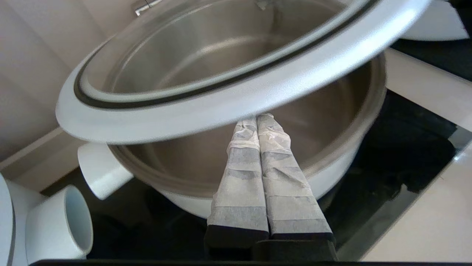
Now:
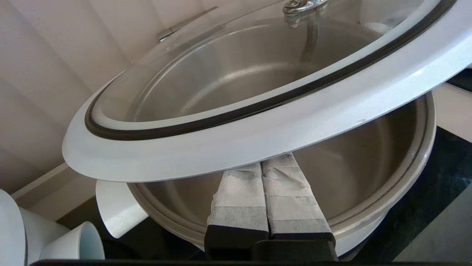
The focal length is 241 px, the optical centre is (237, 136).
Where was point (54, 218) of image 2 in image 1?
[38, 190]
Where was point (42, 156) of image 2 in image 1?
[18, 131]
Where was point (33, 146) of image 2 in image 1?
[8, 121]
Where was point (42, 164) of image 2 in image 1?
[19, 140]
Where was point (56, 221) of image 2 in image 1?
[41, 192]
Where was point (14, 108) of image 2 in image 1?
out of view
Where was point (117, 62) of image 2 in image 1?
[91, 35]
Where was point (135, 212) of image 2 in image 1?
[118, 174]
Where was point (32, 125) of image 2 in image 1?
[5, 99]
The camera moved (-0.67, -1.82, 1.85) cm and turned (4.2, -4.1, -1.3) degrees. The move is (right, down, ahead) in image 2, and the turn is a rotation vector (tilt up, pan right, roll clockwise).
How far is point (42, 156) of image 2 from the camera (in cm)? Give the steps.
Match in image 1: (18, 131)
Lens distortion: small
With the camera's turn undone = (18, 131) rotated by (-4.2, 4.1, 1.3) degrees = (47, 144)
Disparity in y = 144 - 156 = -12 px
Pixels from centre = 144 - 136 = 8 px
Depth = (focal length × move down - pixels from centre × move ahead) / disparity = (241 × (-1.82) - 8 × 1.85) / (-12) = (-438.62 - 14.8) / (-12) = -453.42 / (-12) = 37.8 cm
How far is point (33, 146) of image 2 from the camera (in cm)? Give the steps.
Match in image 1: (8, 121)
Lens distortion: small
With the camera's turn undone = (8, 121) rotated by (-4.2, 4.1, 1.3) degrees = (39, 134)
Disparity in y = 134 - 146 = -12 px
Pixels from centre = 134 - 136 = -2 px
Depth = (focal length × move down - pixels from centre × move ahead) / disparity = (241 × (-1.82) - (-2) × 1.85) / (-12) = (-438.62 - (-3.7)) / (-12) = -434.92 / (-12) = 36.2 cm
